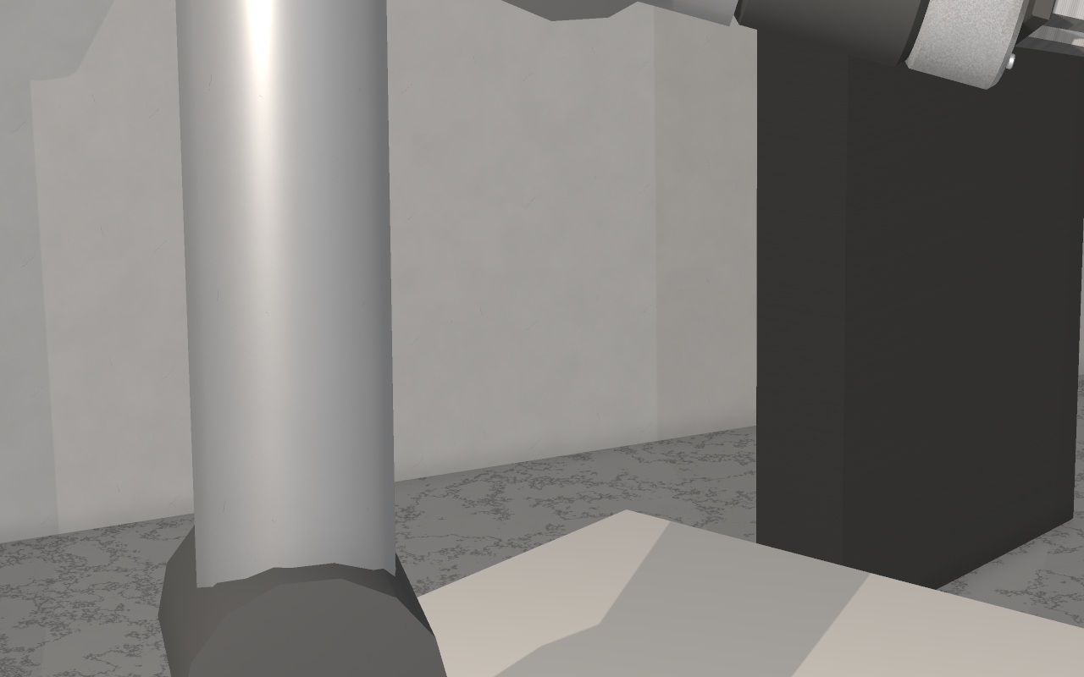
| pixel column 845, row 503 distance to camera | 12.0ft. |
| farther from lens, pixel column 737, row 596 or pixel column 1014, row 324 | Pixel column 1014, row 324. |
| range to pixel column 411, row 38 | 13.7ft. |
| distance from camera to pixel column 758, row 590 | 4.8ft. |
| range to pixel column 96, row 509 | 13.6ft. |
| lens-to-pixel column 393, row 65 distance | 13.7ft. |
| Euclidean pixel column 737, row 596–pixel column 1014, row 324 | 8.2ft. |
| dist pixel column 758, row 590 to pixel column 411, row 38 | 9.1ft. |
